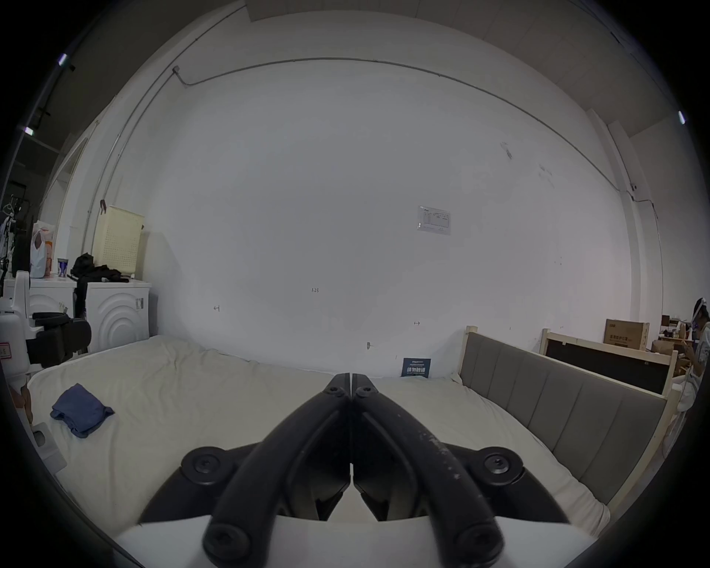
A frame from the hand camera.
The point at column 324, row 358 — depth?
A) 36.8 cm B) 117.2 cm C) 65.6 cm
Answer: B
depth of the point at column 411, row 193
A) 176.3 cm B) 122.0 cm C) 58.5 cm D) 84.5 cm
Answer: B
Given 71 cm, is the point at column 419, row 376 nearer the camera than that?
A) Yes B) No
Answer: B
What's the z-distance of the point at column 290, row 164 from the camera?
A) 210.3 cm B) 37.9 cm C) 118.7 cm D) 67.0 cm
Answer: C
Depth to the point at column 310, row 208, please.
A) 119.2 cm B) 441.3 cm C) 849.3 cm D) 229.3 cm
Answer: A
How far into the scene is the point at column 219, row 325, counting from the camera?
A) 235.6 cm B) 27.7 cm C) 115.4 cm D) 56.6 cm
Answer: C
